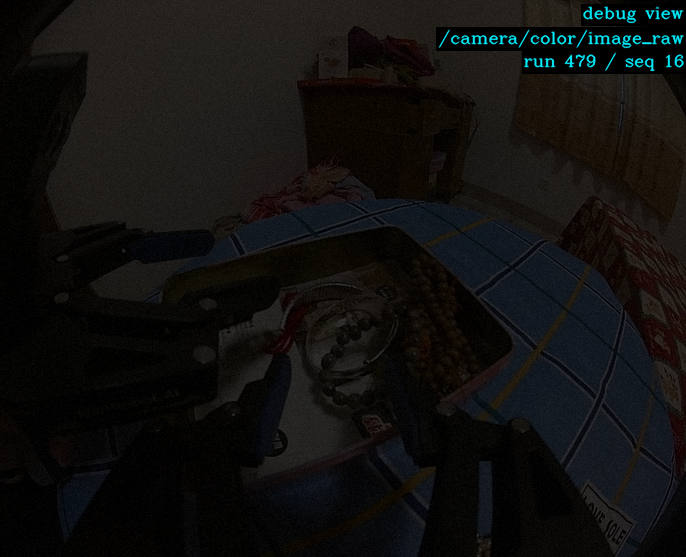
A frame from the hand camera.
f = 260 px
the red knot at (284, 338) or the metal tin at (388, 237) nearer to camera It looks like the red knot is nearer.
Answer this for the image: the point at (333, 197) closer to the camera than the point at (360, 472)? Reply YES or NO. NO.
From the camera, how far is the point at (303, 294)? The point at (303, 294) sits about 207 mm away.
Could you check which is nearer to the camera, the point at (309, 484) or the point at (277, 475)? The point at (277, 475), by the look of it.
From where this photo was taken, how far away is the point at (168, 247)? Its depth is about 138 mm.
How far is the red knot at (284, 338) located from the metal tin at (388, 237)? It comes to 125 mm.
